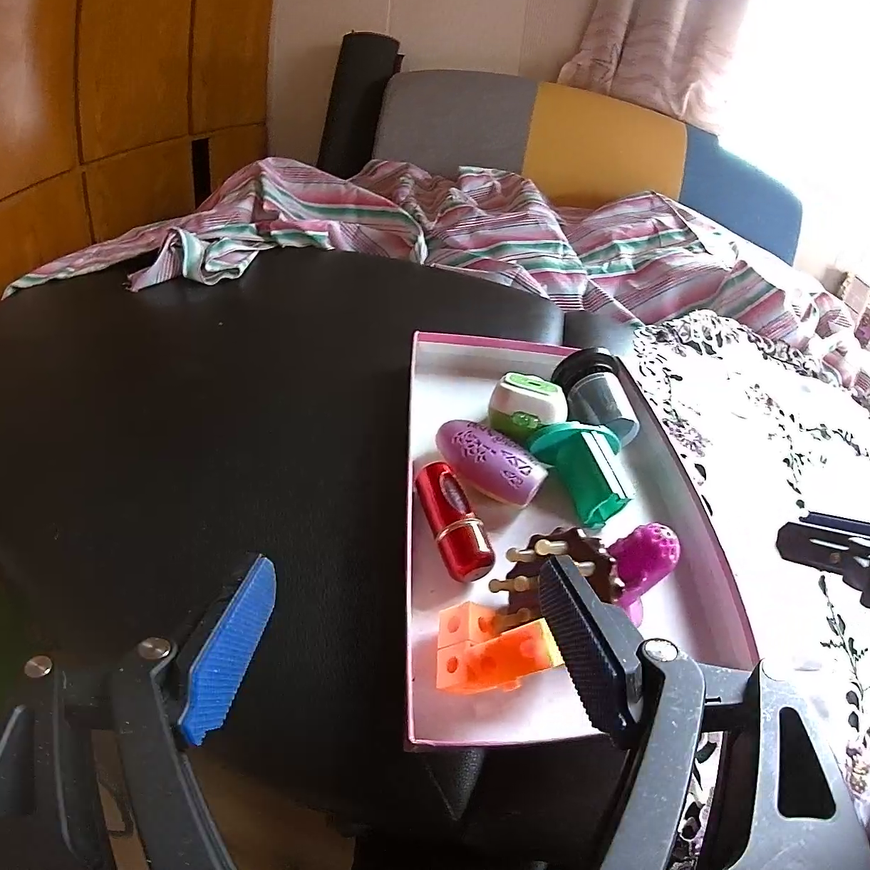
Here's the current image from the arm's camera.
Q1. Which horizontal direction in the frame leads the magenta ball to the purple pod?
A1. left

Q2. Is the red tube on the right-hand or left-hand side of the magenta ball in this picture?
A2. left

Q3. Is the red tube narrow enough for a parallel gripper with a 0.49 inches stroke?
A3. no

